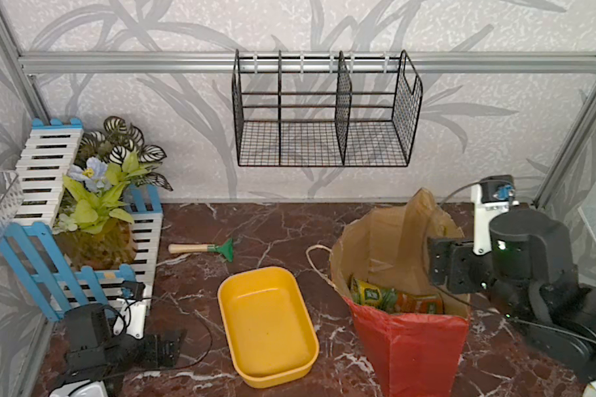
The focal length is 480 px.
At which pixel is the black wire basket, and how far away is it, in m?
(287, 109), 1.076 m
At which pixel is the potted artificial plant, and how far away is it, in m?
(99, 228), 0.923 m
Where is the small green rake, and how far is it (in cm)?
(228, 249), 116.1 cm
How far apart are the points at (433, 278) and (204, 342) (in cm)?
53.7
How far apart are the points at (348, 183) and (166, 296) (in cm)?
53.2
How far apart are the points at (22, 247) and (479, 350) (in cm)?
88.4
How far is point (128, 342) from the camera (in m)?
0.778
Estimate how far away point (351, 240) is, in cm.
90.5
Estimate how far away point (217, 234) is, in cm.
117.5
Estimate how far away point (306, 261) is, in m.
0.880
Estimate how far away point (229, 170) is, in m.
1.212
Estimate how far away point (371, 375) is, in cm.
93.7
